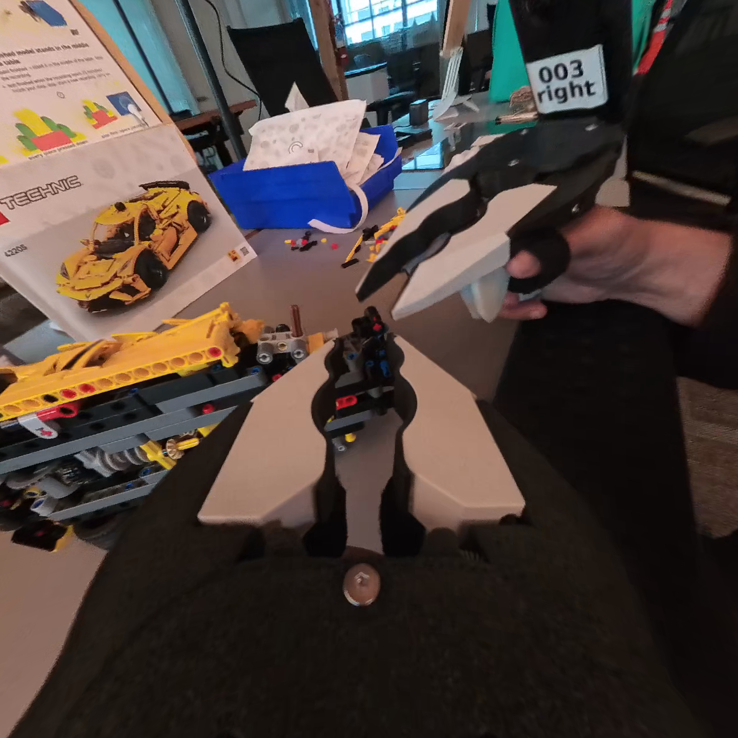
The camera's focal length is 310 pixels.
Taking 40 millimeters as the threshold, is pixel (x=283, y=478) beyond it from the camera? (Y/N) Y
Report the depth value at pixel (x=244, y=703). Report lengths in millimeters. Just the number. 39
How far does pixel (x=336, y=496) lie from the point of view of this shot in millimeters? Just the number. 198
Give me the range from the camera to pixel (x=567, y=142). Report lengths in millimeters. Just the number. 167
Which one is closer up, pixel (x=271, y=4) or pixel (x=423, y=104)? pixel (x=423, y=104)
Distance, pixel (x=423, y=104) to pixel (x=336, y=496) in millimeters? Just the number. 1311
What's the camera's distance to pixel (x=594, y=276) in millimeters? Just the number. 219
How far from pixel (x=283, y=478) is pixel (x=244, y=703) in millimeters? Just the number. 37
